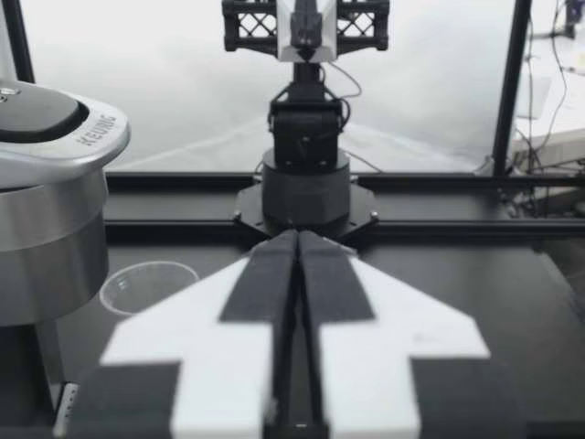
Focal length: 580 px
The depth of the spot at x=402, y=127 is 101 cm.
The camera depth at the spot at x=362, y=178 is 92 cm.
The distance from the camera to the spot at x=446, y=164 is 103 cm.
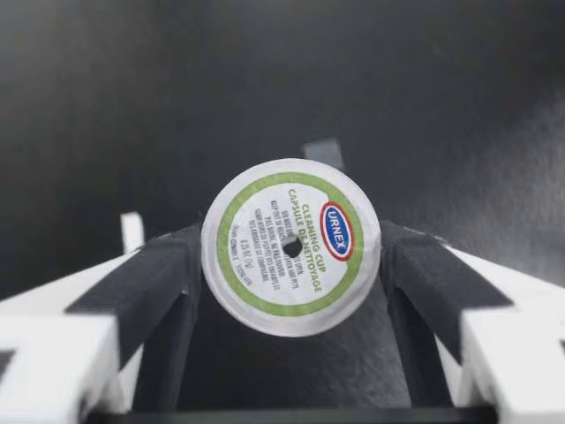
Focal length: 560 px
The depth of the spot at x=468, y=185 is 28 cm.
The camera depth at the spot at x=66, y=179 is 29 cm.
The distance from the camera to the spot at x=247, y=26 is 32 cm.
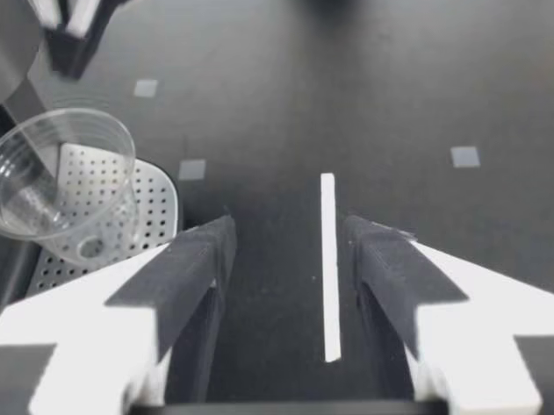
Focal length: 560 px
The depth of the spot at x=241, y=82 is 48 cm.
The camera depth at the spot at x=200, y=135 is 45 cm.
The distance from the camera to the spot at x=248, y=283 is 38 cm.
